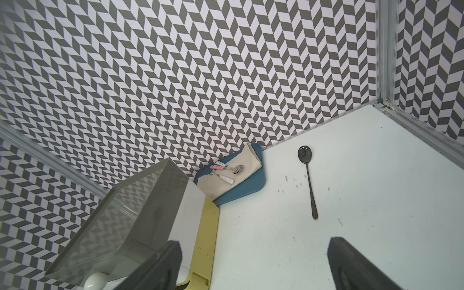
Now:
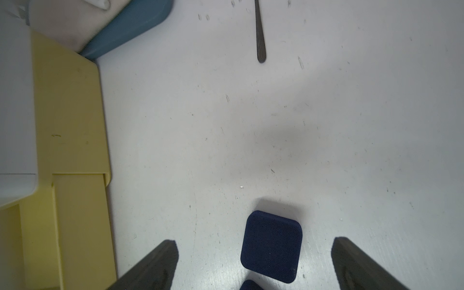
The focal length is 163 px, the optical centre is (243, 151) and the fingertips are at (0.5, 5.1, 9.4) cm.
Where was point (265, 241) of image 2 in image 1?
out of view
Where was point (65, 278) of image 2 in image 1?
out of view
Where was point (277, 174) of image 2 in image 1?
out of view
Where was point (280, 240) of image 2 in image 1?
out of view
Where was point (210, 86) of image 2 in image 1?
[282, 229]
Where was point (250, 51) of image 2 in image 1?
[307, 212]
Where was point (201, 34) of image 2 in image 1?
[279, 199]
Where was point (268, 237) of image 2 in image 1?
out of view
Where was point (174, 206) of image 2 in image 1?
out of view
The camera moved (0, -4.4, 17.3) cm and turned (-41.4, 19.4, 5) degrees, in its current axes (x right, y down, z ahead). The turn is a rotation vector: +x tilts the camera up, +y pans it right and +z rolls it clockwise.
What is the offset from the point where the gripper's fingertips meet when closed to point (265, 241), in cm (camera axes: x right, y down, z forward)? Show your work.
Same point in image 1: out of view, so can't triangulate
Depth by eye ≈ 16.7 cm
Right of the camera ≈ 2.2 cm
Down from the camera ≈ 8.6 cm
From the fingertips = (right, down, depth) − fingertips = (2.2, 8.6, 16.7) − (0.5, 5.1, 9.4) = (1.7, 3.5, 7.3) cm
Is that point where the fingertips would close? no
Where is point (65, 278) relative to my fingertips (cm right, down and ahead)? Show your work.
Same point in image 1: out of view, so can't triangulate
Depth by eye ≈ 17.8 cm
Right of the camera ≈ -19.7 cm
Down from the camera ≈ 13.0 cm
From the fingertips = (right, down, depth) − fingertips = (-19.7, 13.0, 17.8) − (0.5, 5.1, 9.4) = (-20.2, 7.9, 8.4) cm
Is that point where the fingertips would close? no
